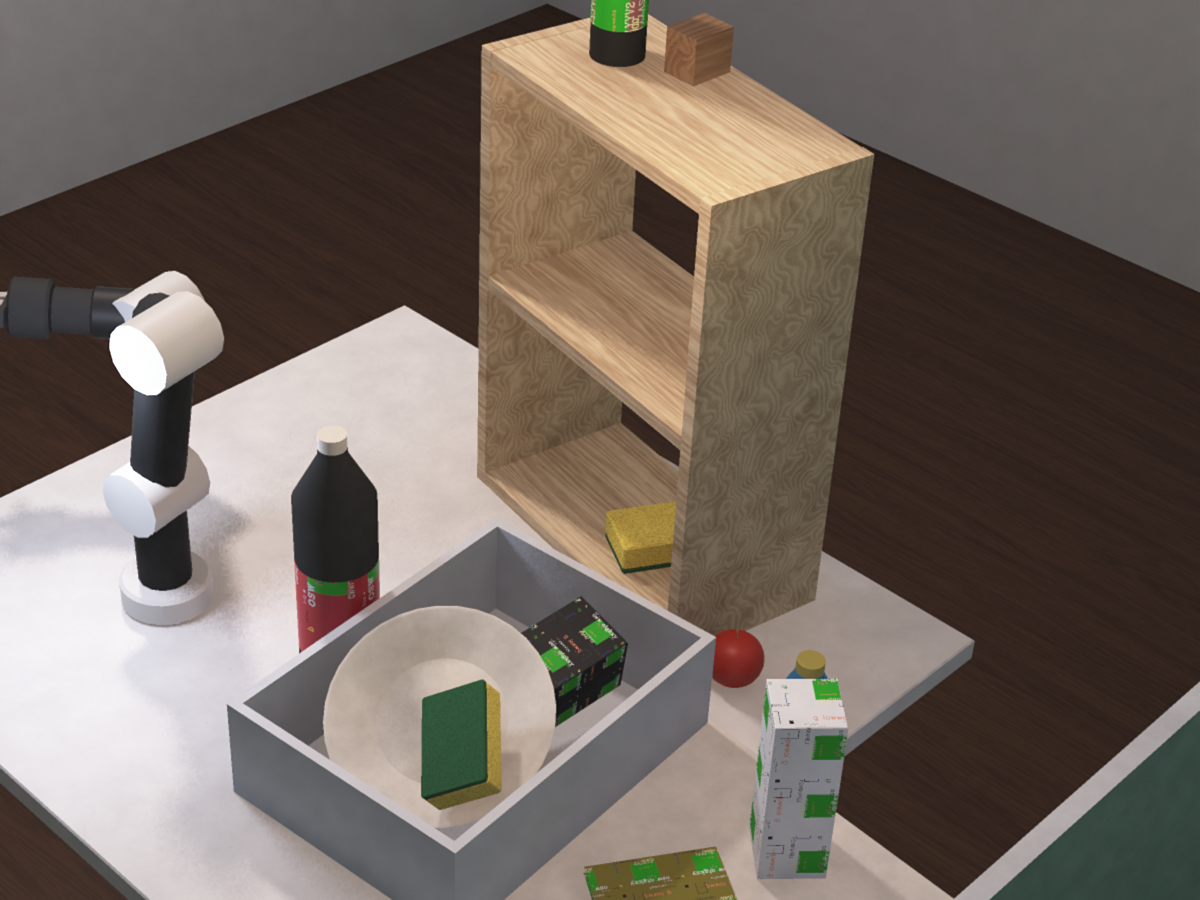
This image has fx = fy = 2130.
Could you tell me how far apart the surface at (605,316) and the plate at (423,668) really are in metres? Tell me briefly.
approx 0.47 meters
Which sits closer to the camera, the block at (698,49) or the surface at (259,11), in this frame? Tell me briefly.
Pretty sure it's the block at (698,49).
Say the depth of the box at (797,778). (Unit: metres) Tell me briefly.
It's 2.00 meters away.
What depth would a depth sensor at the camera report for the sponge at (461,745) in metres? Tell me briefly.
2.03 meters, roughly.
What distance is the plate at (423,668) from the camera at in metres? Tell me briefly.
The depth is 2.13 meters.
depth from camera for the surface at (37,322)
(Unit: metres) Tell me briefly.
It's 2.40 meters away.
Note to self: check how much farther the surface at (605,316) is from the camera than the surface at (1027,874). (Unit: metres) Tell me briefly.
0.63 meters more distance.
